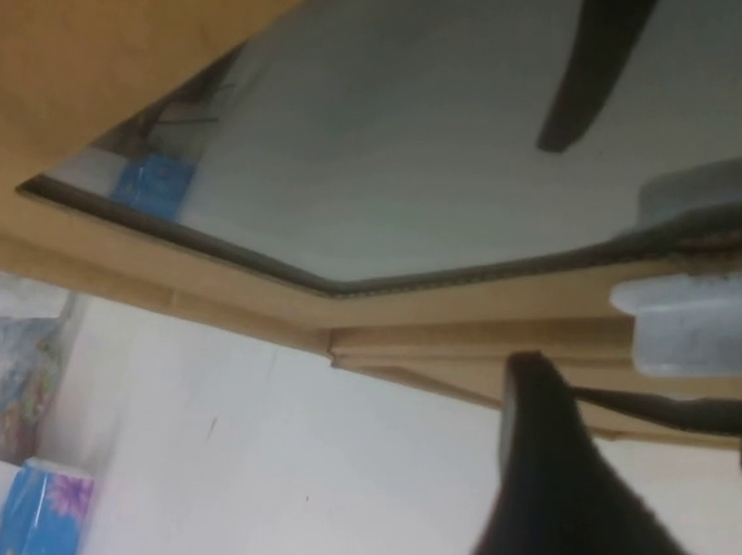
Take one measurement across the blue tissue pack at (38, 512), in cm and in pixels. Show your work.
True span ≈ 8.7 cm
Edges: (5, 504), (83, 523)
Span in the image = √((83 - 5)² + (523 - 504)²) = 80 px
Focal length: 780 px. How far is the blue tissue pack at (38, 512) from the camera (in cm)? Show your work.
Distance from the camera = focal length × true span / span in the image = 780 × 8.7 / 80 = 84.8 cm
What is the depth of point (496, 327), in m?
0.191
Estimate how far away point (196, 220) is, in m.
0.167
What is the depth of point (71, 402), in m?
1.022
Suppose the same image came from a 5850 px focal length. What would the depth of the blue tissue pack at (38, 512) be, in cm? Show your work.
Distance from the camera = focal length × true span / span in the image = 5850 × 8.7 / 80 = 636.2 cm
